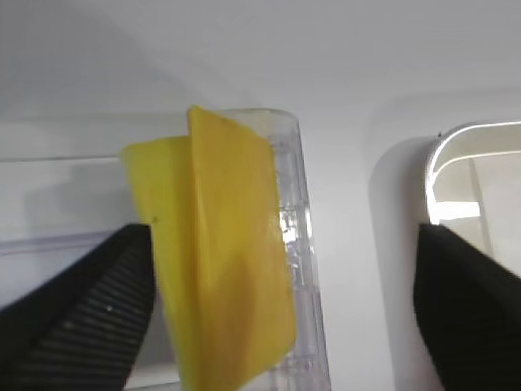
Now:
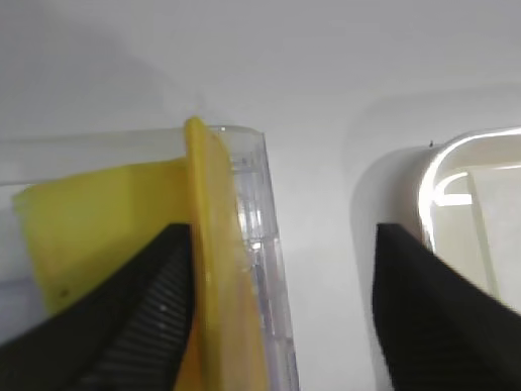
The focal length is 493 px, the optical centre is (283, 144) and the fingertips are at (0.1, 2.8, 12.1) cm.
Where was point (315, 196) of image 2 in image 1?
[339, 176]
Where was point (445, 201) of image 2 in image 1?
[448, 182]
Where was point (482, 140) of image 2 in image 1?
[479, 130]
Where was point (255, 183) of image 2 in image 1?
[290, 162]
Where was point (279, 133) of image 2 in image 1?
[310, 121]
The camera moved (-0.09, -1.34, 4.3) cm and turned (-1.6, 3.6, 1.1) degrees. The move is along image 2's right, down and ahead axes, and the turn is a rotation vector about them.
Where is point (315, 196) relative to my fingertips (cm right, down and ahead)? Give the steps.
Same point in image 1: (339, 176)
Lens distortion: small
With the camera's turn undone = (339, 176) rotated by (1.6, -3.6, -1.1) degrees = (308, 161)
Parallax in y = 161 - 196 = -35 px
Pixels from centre = 161 - 144 = 17 px
Depth = (focal length × move down - pixels from centre × move ahead) / parallax = (493 × (-1.34) - 17 × 4.3) / (-35) = (-660.62 - 73.1) / (-35) = -733.72 / (-35) = 21.0 cm
Right of the camera = (x - centre x) × depth / focal length = (315 - 283) × 21.0 / 493 = 1.4 cm
Down from the camera = (y - centre y) × depth / focal length = (196 - 144) × 21.0 / 493 = 2.2 cm
From the fingertips = (right, down, depth) - fingertips = (1.4, 2.2, 21.0) - (0.1, 2.8, 12.1) = (1.3, -0.6, 8.9) cm
Between the fingers? no
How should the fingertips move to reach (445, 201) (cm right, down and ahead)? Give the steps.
Same point in image 1: (448, 182)
Lens distortion: small
With the camera's turn undone = (448, 182) rotated by (1.6, -3.6, -1.1) degrees = (415, 165)
Parallax in y = 165 - 201 = -36 px
Pixels from centre = 165 - 144 = 21 px
Depth = (focal length × move down - pixels from centre × move ahead) / parallax = (493 × (-1.34) - 21 × 4.3) / (-36) = (-660.62 - 90.3) / (-36) = -750.92 / (-36) = 20.9 cm
Right of the camera = (x - centre x) × depth / focal length = (445 - 283) × 20.9 / 493 = 6.9 cm
Down from the camera = (y - centre y) × depth / focal length = (201 - 144) × 20.9 / 493 = 2.4 cm
From the fingertips = (right, down, depth) - fingertips = (6.9, 2.4, 20.9) - (0.1, 2.8, 12.1) = (6.8, -0.4, 8.8) cm
Between the fingers? no
